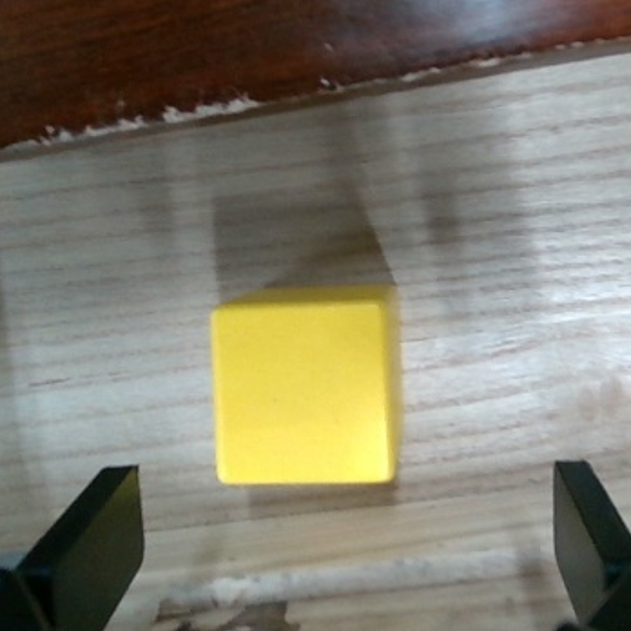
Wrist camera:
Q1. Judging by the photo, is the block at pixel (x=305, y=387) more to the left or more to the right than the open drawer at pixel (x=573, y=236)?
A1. left

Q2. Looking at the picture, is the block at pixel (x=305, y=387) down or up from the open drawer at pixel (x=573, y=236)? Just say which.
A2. down

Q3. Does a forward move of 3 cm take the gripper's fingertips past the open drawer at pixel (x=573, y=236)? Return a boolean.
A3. False

